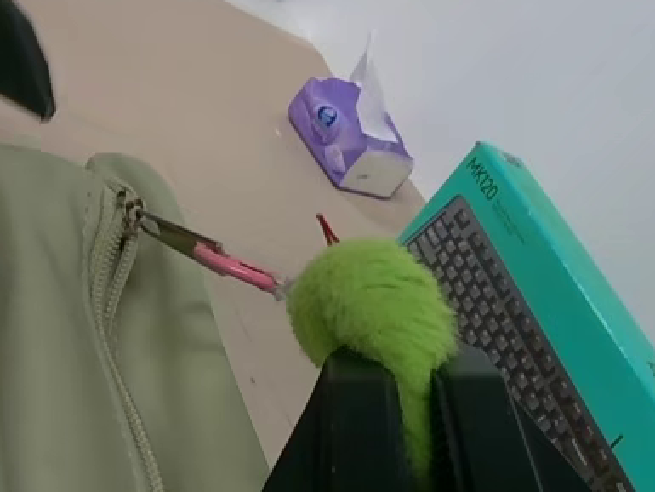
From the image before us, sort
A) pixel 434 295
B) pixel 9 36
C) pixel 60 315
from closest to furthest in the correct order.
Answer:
pixel 434 295
pixel 60 315
pixel 9 36

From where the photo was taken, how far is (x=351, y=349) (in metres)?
0.083

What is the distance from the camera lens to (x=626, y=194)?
660mm

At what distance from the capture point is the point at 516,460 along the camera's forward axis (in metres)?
0.067

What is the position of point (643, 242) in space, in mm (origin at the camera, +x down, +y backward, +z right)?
(-3, -645, 305)

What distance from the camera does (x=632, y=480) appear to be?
0.353 metres

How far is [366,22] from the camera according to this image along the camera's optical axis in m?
0.904

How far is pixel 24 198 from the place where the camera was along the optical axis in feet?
0.485

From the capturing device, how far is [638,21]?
2.199ft

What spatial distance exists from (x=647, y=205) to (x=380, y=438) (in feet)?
2.151

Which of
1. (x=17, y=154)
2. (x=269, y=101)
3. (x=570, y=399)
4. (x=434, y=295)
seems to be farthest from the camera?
(x=269, y=101)

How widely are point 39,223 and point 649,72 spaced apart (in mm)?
656

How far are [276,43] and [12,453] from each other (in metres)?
0.813

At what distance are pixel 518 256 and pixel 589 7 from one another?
377 millimetres

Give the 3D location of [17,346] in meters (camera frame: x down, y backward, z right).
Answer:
(0.019, -0.124, -0.058)

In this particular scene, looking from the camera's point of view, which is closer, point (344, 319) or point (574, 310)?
point (344, 319)

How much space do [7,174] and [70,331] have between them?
0.043 meters

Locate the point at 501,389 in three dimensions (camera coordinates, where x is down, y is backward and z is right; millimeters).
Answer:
(16, -76, 20)

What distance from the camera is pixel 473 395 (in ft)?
0.244

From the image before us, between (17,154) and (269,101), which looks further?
(269,101)

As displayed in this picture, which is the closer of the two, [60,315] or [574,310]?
[60,315]

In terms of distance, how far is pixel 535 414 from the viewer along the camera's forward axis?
414 mm

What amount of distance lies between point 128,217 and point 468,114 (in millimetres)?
680
